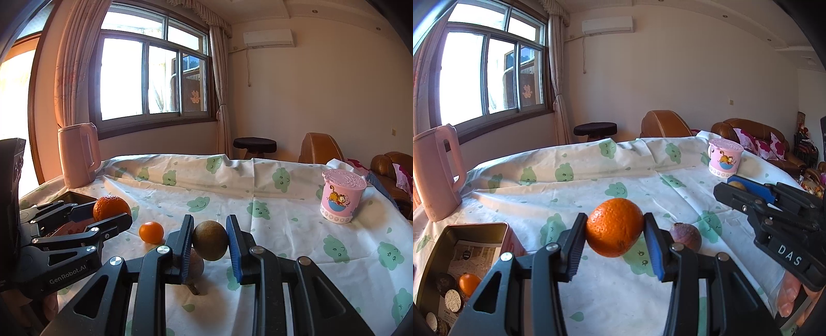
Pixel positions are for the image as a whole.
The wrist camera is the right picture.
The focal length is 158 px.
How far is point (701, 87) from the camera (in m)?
1.954
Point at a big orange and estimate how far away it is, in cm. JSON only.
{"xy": [615, 227], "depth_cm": 9.3}
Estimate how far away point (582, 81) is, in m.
2.130
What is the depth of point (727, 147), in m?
0.313
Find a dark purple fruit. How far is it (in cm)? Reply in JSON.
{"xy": [685, 236], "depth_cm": 14.5}
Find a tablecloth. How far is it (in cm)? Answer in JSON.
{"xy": [573, 197], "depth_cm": 29.6}
